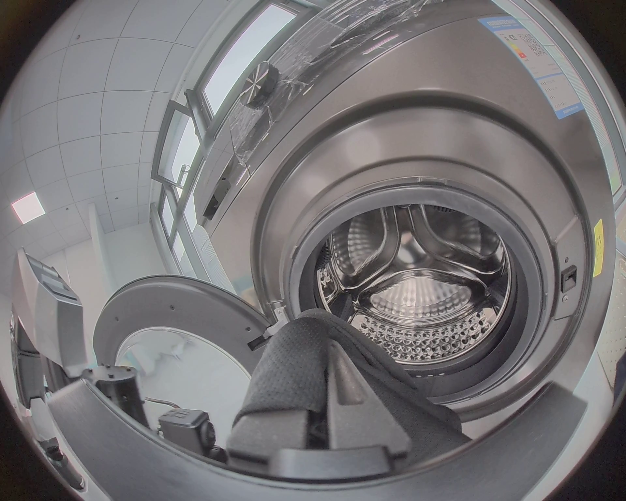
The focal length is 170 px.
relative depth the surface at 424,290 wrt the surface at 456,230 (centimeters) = 8.2
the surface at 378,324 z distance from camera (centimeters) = 47.3
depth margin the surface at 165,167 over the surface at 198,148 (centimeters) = 60.5
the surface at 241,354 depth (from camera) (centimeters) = 23.1
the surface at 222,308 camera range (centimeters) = 23.5
